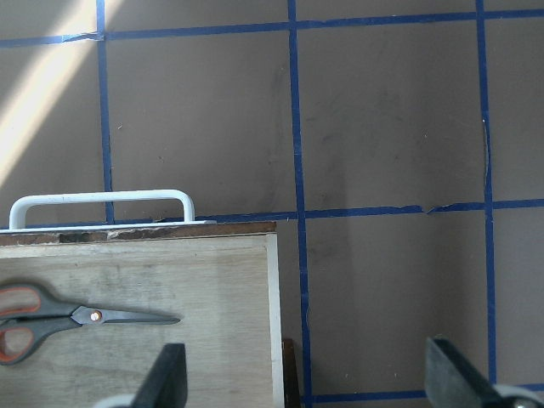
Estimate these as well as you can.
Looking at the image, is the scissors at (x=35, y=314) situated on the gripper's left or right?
The scissors at (x=35, y=314)? left.
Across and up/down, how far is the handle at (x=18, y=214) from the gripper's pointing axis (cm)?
In the gripper's own frame, pointing the fingers straight at the handle at (x=18, y=214) calls for a shift of 24.5 cm to the left and 2.9 cm up.
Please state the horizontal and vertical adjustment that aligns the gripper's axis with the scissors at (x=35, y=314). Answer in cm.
You'd move 24.5 cm to the left and 7.1 cm down.
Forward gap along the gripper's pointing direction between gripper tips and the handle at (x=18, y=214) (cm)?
Something like 19.7 cm.
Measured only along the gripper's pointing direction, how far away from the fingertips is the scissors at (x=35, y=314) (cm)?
21.3 cm.
